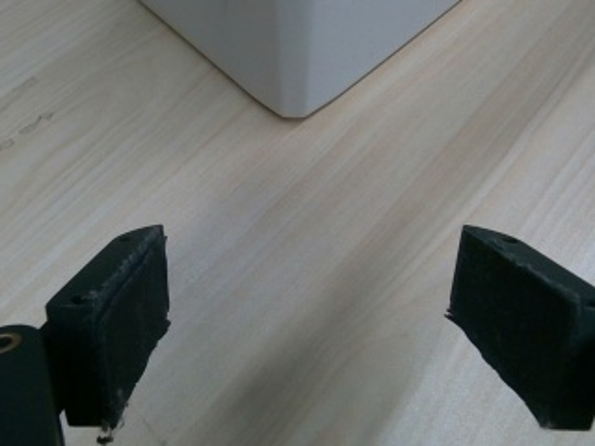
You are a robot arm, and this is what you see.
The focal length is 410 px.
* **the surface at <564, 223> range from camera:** 17.5 cm
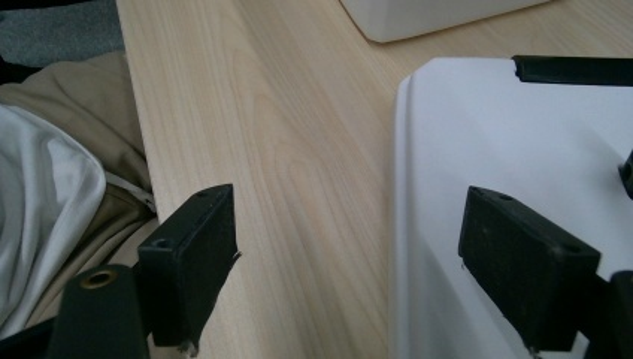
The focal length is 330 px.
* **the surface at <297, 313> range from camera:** 13.7 cm
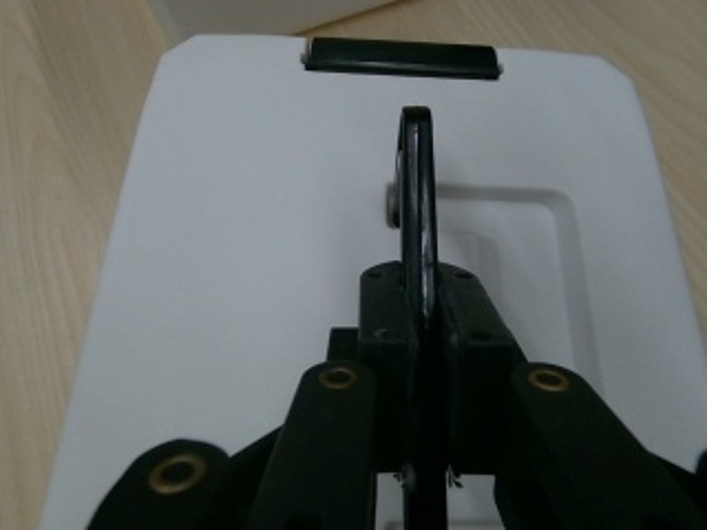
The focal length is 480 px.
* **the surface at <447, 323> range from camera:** 8.2 cm
